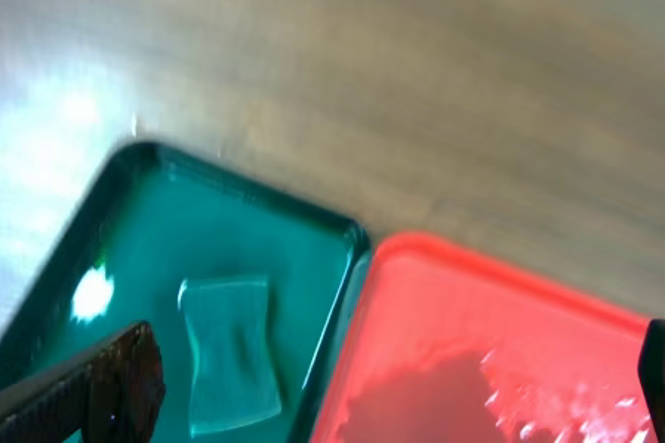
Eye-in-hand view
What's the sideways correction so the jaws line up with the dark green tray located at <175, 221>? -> Should be 0.162 m left.
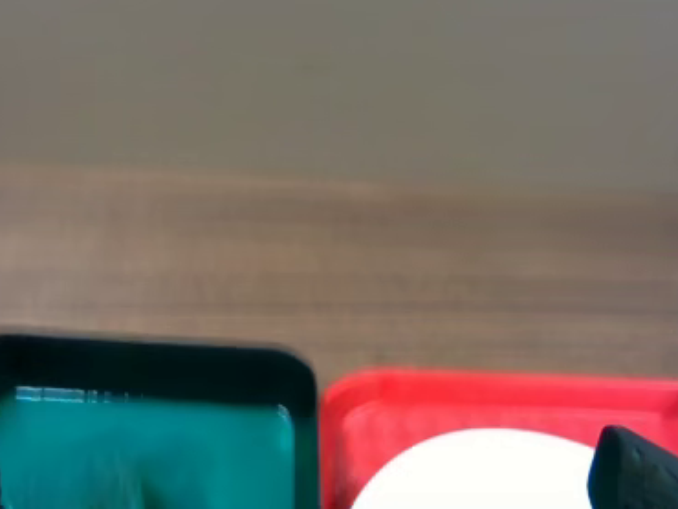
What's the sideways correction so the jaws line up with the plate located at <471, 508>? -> Should be 0.083 m right.
